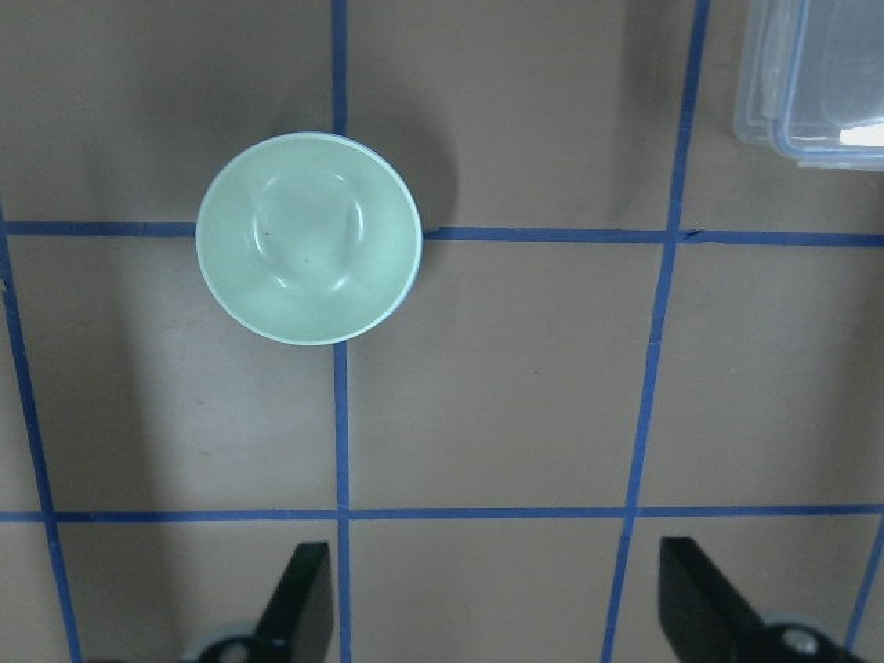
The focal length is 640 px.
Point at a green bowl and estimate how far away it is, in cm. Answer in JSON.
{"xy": [308, 221], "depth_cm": 44.9}
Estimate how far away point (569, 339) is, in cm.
50.2
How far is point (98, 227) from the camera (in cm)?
45.6
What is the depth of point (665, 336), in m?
0.505
